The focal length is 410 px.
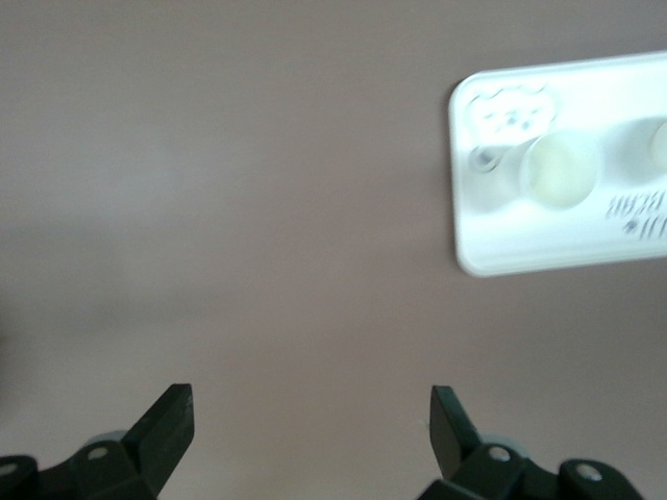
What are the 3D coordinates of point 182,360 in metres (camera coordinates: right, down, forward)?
(-0.188, 0.130, 0.493)

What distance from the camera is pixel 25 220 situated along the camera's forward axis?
45.6cm

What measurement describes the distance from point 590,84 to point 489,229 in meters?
0.188

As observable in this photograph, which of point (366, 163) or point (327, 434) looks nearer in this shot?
point (366, 163)

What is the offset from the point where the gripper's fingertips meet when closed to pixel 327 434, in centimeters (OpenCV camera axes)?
(-0.1, 16.9, 35.1)

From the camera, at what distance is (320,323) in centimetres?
48.6

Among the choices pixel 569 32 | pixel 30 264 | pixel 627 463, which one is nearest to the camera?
pixel 569 32

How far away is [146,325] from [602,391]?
57.5cm

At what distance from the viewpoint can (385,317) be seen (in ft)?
1.592

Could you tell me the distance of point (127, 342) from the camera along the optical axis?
487 mm

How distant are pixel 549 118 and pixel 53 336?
63.1 cm

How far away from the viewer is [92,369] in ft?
1.618

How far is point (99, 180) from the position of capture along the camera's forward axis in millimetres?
449

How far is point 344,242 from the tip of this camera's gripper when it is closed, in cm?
31.3

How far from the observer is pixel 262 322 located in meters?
0.485

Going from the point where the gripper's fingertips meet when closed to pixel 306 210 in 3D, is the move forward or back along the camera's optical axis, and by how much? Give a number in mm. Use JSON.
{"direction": "forward", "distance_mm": 295}

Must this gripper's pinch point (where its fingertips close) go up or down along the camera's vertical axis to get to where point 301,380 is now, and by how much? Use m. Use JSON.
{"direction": "down", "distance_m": 0.094}

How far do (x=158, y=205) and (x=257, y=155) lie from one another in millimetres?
127

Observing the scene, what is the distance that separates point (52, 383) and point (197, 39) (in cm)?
44.5

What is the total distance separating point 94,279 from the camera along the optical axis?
471 mm

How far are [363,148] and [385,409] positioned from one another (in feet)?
1.055

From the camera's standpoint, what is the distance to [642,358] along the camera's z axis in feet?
1.646

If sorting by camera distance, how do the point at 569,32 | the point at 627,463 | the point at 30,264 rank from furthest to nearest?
the point at 627,463 → the point at 30,264 → the point at 569,32

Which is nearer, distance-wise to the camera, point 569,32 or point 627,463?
point 569,32

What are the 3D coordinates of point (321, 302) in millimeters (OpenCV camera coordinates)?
(-18, 57, 481)

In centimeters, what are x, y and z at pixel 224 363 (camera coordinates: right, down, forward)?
(-13.7, 13.3, 49.4)

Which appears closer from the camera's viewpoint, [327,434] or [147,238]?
[147,238]
